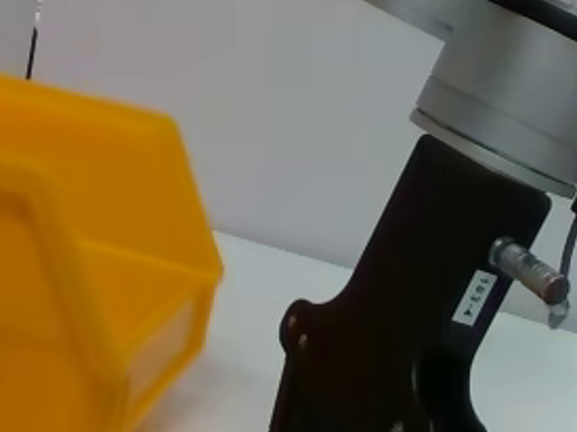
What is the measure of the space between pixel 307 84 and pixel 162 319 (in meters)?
0.374

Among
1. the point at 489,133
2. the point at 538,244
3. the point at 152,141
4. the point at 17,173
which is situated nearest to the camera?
the point at 489,133

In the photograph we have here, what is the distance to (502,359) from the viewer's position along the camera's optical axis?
2.300 ft

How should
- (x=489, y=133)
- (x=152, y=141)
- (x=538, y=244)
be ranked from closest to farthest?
1. (x=489, y=133)
2. (x=152, y=141)
3. (x=538, y=244)

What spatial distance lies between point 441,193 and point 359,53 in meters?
0.463

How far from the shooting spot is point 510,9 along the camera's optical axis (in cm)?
33.4

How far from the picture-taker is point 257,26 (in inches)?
32.26

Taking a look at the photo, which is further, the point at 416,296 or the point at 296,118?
the point at 296,118

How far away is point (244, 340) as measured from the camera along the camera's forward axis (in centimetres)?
65.0

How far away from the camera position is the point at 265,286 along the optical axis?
0.744 metres

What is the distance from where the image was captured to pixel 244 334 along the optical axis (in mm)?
657

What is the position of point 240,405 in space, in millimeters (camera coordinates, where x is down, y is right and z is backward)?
(85, -21, -566)

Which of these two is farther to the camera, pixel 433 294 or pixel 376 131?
pixel 376 131

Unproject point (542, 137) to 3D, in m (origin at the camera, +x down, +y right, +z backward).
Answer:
(-0.021, 0.068, -0.338)

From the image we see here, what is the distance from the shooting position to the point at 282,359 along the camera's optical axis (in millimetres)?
633

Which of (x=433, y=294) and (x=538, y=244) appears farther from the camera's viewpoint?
(x=538, y=244)

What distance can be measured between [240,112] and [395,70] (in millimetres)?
106

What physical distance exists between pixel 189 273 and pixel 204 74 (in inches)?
12.65

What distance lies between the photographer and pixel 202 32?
2.721ft

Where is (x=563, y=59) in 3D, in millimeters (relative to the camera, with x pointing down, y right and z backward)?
(-41, 72, -333)

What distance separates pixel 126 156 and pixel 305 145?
30.7cm

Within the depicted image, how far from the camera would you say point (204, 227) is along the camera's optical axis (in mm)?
541

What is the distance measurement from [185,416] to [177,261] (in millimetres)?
66
